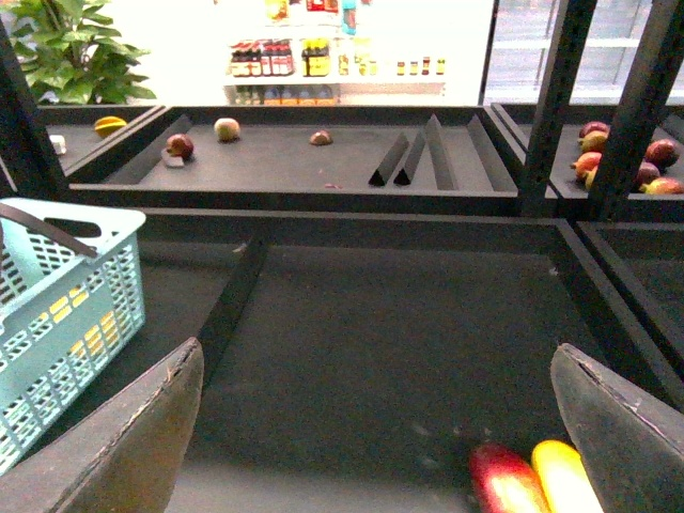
Across and up/down, how far is the red mango from where the TCP is pointing?
Answer:
6.1 inches right, 13.1 inches down
How far must you still advance to be level with the red mango?
Answer:
7.3 inches
